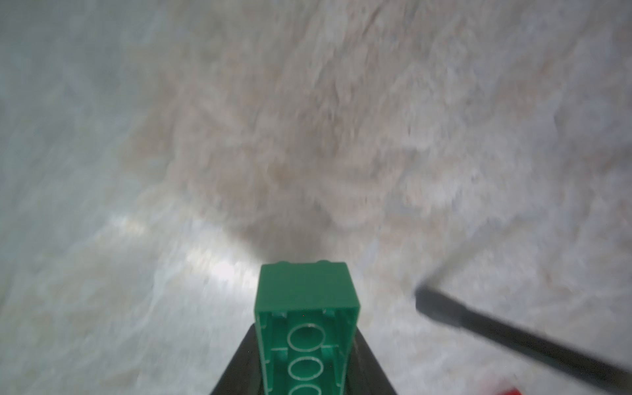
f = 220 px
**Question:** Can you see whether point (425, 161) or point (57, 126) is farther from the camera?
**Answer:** point (425, 161)

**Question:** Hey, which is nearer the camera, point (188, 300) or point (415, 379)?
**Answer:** point (188, 300)

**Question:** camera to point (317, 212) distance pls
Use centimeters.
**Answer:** 10.1 cm

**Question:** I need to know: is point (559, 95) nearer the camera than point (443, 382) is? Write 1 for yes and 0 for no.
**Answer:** 1

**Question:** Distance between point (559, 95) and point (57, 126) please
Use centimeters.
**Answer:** 20.0 cm

